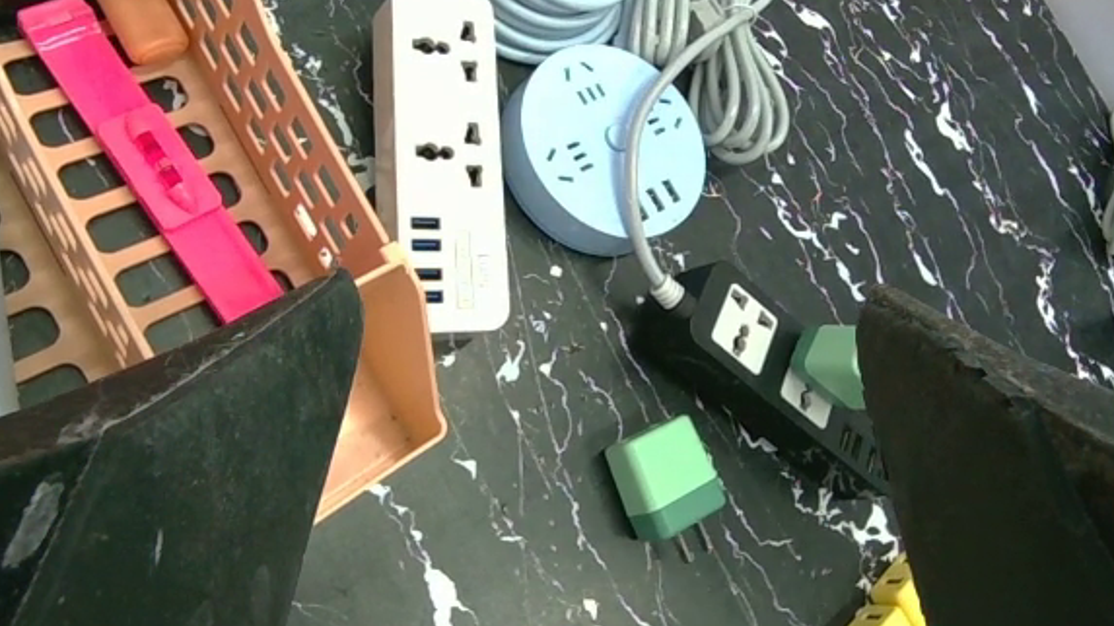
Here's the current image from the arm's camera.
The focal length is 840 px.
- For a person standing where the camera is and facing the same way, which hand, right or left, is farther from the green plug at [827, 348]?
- Left
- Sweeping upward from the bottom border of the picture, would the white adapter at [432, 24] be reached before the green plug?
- No
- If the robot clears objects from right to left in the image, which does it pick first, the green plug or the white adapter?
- The green plug
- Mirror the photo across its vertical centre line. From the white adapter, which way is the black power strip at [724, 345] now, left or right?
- Left
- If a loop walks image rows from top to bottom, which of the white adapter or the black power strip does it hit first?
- The white adapter
